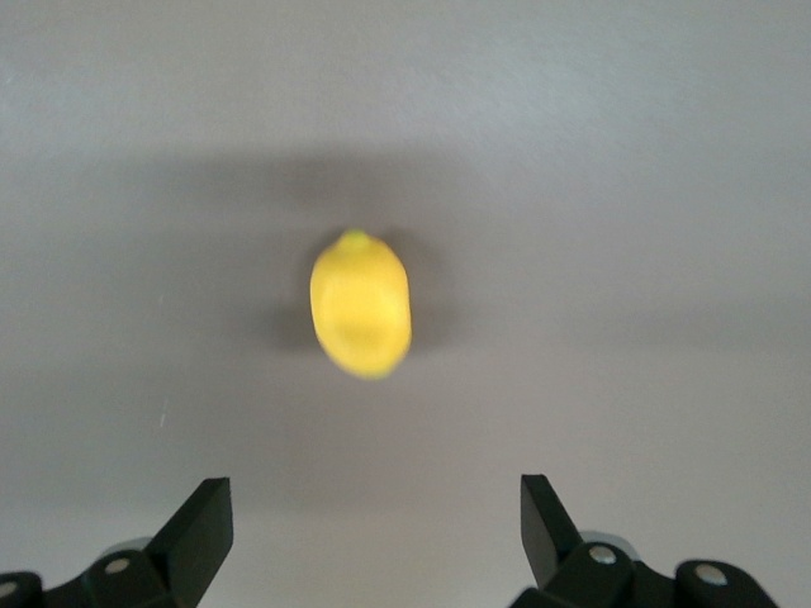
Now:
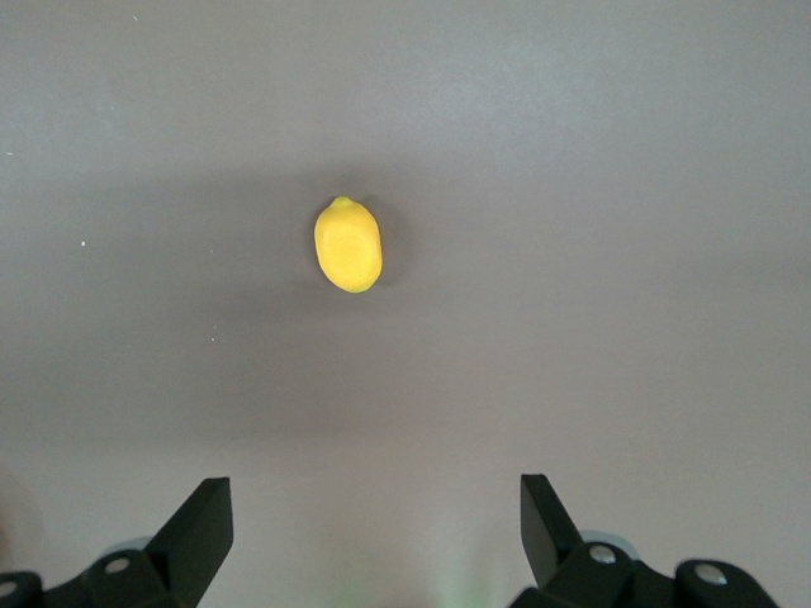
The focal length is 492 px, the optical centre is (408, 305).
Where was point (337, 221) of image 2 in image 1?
[346, 270]
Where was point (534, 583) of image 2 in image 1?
on the gripper
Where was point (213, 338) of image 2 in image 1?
[163, 418]
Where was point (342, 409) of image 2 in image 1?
[342, 520]
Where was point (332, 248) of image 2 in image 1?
[336, 315]
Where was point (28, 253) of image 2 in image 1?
out of view
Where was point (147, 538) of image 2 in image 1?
on the gripper
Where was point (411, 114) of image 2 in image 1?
[467, 108]
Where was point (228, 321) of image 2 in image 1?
[184, 396]
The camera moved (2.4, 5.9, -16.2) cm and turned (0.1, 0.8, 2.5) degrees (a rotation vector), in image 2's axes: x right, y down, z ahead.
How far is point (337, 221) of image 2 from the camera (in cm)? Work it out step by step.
Match in image 1: (346, 270)
Lens distortion: small
With the camera's turn undone = (346, 270) rotated by (-0.1, -0.8, -2.5) degrees = (338, 274)
Parallax in y = 274 − 221 = 53 px
Pixels from centre = 274 − 305 = -31 px
Depth = (focal length × move down − pixels from centre × move ahead) / parallax = (492 × 5.9 − (-31) × (-16.2)) / 53 = (2902.8 − 502.2) / 53 = 2400.6 / 53 = 45.3 cm
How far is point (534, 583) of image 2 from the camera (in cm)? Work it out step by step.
Match in image 1: it moves with the camera, so can't triangulate
Depth ≈ 64.2 cm
